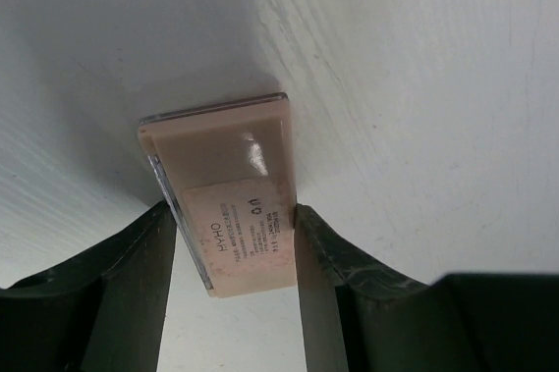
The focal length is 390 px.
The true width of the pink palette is 4.3 cm.
